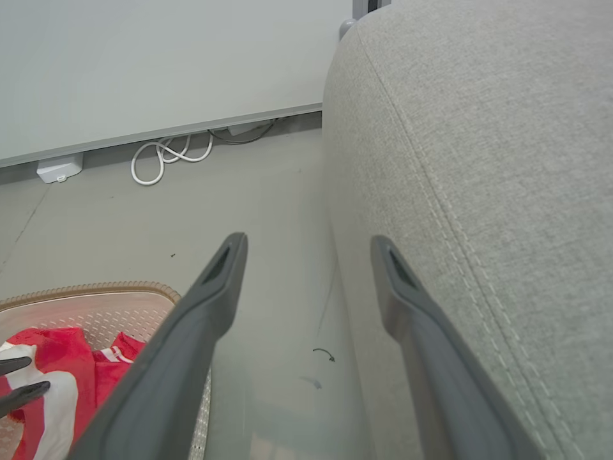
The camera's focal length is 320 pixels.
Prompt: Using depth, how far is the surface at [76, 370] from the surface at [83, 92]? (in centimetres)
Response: ~54.1 centimetres

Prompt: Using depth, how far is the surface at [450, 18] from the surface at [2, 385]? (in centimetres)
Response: ~53.3 centimetres

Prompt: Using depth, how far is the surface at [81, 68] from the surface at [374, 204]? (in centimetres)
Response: ~65.7 centimetres

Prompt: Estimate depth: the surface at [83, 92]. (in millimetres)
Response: ~604 millimetres

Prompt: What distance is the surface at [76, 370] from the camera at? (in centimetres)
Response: ~32.7 centimetres

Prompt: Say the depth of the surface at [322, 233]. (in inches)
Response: ~22.5 inches

